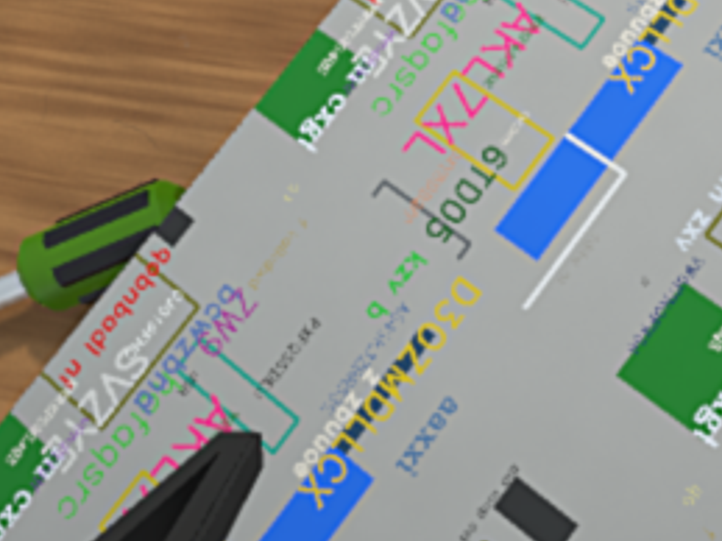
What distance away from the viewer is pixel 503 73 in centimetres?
18.6

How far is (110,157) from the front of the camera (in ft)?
0.990

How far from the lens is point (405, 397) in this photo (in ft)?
0.590

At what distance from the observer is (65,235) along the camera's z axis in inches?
10.83

